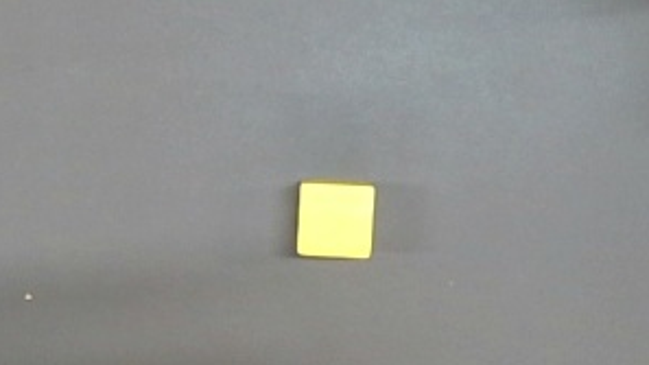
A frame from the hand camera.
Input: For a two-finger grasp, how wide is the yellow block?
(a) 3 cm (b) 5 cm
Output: (b) 5 cm
